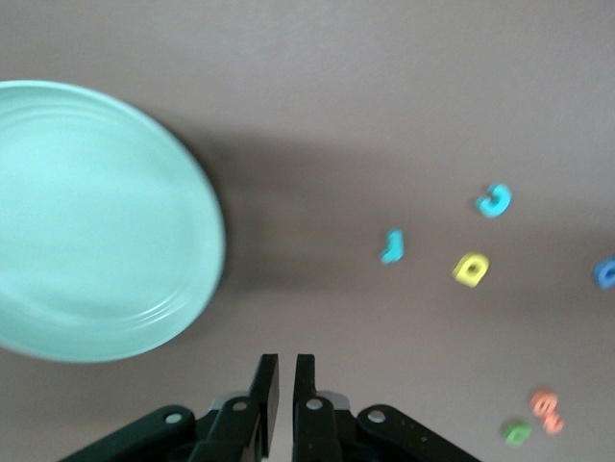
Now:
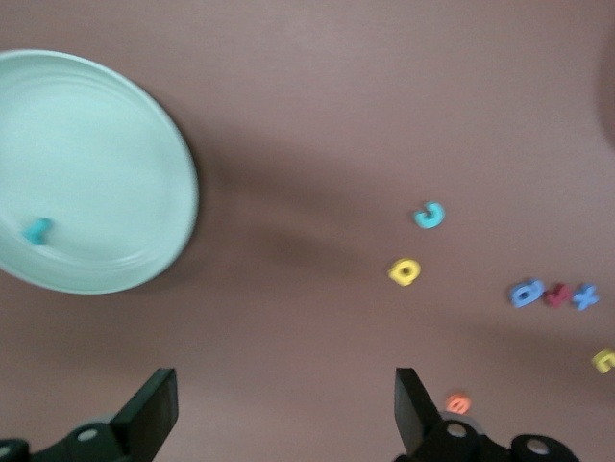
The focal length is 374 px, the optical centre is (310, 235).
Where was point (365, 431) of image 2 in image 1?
hidden
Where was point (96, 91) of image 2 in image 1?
[82, 121]
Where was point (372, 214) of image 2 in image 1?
[427, 210]
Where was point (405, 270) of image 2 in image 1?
[473, 268]
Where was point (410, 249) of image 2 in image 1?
[475, 242]
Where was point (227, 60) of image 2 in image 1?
[232, 55]
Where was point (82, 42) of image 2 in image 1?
[54, 64]
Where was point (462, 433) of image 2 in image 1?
on the gripper
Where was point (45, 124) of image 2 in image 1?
[29, 171]
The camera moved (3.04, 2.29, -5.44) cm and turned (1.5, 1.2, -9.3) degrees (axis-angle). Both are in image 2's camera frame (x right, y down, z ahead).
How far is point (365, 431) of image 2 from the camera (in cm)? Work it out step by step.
In image 1: hidden, so can't triangulate
Depth ≈ 45.3 cm
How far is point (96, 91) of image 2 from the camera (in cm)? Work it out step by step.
In image 1: (82, 121)
Lens distortion: small
With the camera's turn undone = (82, 121) rotated by (-1.5, -1.2, 9.3) degrees = (94, 94)
Parallax in y = 94 - 91 = 3 px, too small to triangulate
Depth ≈ 29.0 cm
